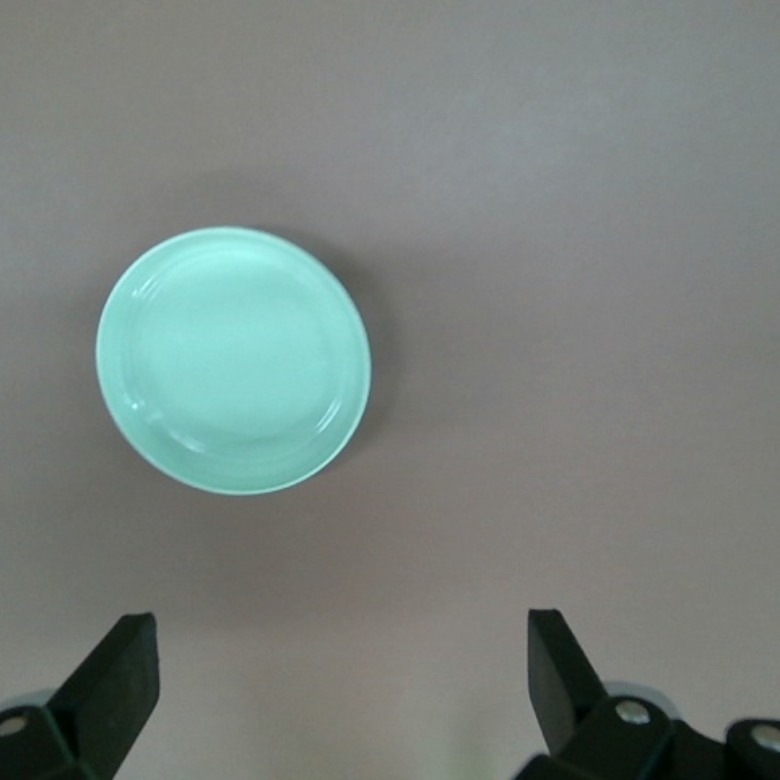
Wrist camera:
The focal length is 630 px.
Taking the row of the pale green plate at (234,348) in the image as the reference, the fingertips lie below it.
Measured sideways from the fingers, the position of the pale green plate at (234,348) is 9.8 centimetres left.
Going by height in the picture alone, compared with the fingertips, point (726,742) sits lower.
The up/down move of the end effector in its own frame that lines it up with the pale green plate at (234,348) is 5.7 centimetres up.
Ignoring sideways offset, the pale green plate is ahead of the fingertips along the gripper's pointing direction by 31.8 centimetres.
